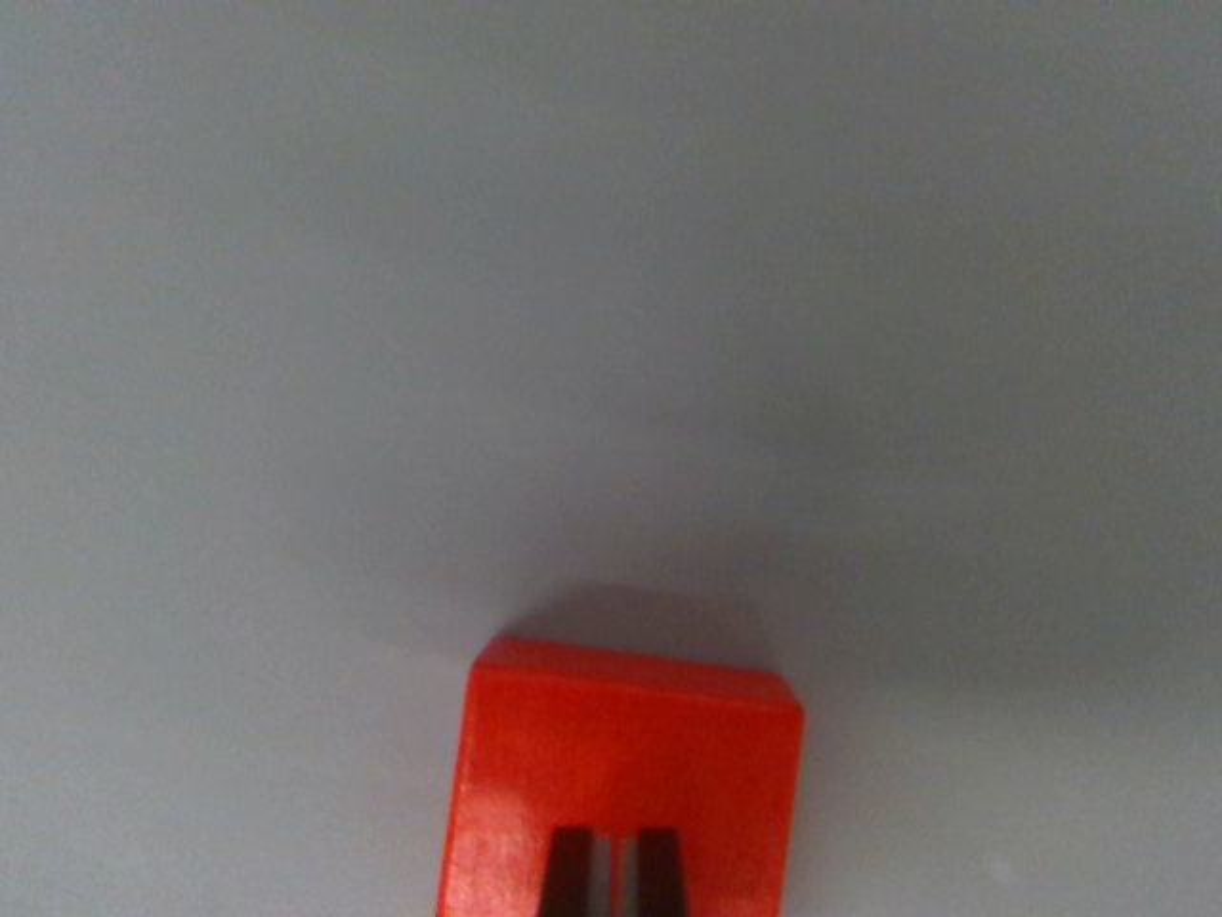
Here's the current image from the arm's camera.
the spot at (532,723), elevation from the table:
21 mm.
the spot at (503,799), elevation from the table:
21 mm.
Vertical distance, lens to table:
170 mm.
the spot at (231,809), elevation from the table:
0 mm.
